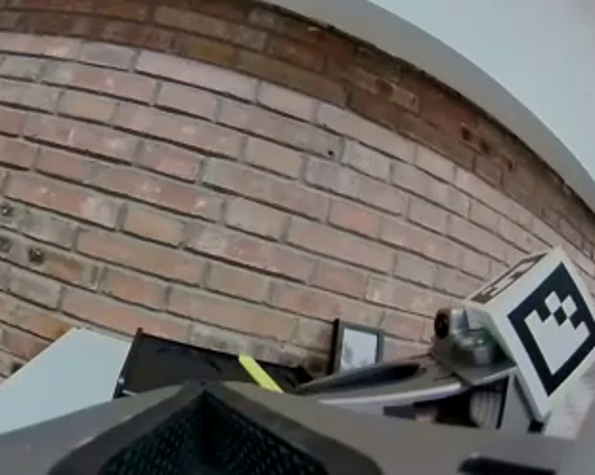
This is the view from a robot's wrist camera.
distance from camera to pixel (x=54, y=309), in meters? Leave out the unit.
0.379

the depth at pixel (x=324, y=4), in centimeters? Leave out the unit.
46.2

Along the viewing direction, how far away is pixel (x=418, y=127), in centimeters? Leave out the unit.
63.8

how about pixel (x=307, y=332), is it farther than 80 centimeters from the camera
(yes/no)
No

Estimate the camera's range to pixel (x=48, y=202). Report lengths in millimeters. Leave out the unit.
374

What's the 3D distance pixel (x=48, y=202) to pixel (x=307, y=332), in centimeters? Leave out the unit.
53.8

